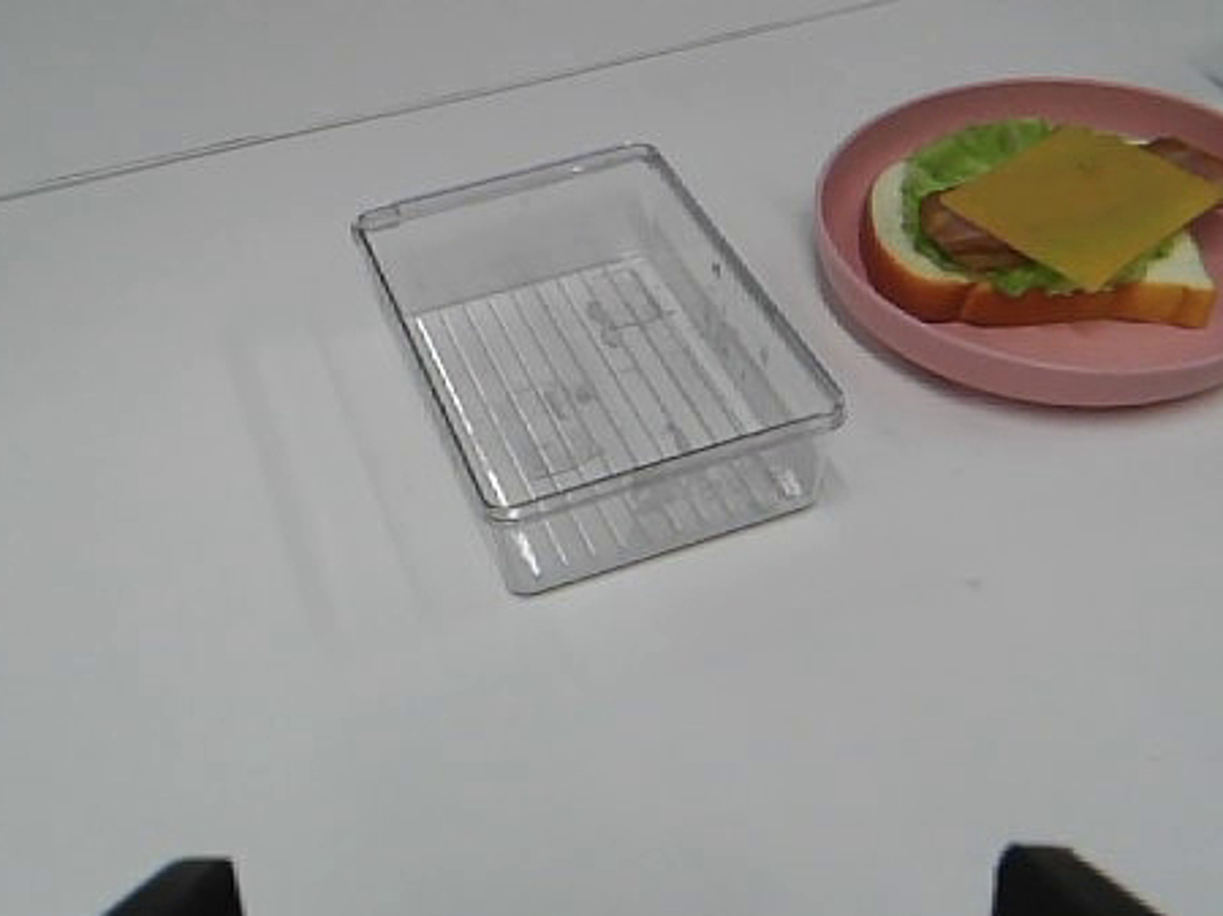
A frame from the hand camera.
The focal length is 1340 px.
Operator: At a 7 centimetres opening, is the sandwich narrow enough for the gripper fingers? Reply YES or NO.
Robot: NO
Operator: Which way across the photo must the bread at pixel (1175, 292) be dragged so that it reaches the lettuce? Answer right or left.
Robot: Left
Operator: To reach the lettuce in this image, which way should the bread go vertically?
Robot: Up
